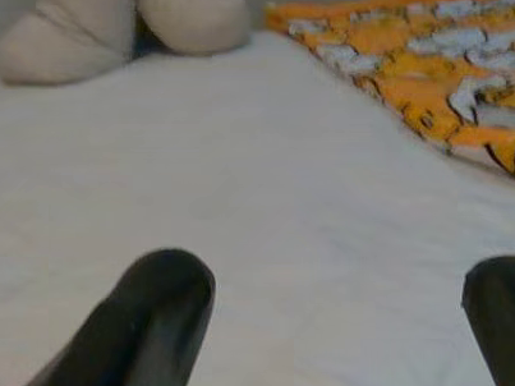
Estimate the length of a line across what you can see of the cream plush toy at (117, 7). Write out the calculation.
Actual size ≈ 37.6 cm
Edge pixels: (35, 7), (245, 7)
Size in the image = 245 - 35 = 210 px
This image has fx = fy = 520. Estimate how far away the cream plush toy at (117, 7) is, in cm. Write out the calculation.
Distance from the camera = focal length · actual size / size in the image = 520 · 37.6 / 210 = 93.1 cm
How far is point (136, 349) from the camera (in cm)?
7.0
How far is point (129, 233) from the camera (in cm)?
50.0
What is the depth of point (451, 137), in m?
0.59
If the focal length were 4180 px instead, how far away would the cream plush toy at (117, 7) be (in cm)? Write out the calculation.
Distance from the camera = focal length · actual size / size in the image = 4180 · 37.6 / 210 = 748.4 cm
